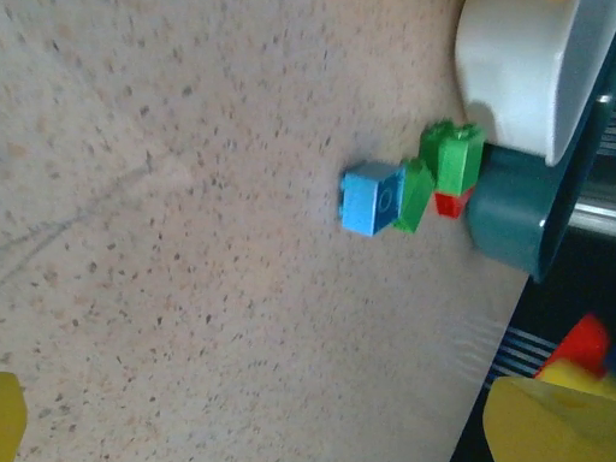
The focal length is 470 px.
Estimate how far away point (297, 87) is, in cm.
20.5
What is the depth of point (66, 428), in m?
0.16
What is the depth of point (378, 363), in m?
0.38
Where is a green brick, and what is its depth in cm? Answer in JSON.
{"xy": [419, 179], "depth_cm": 29.5}
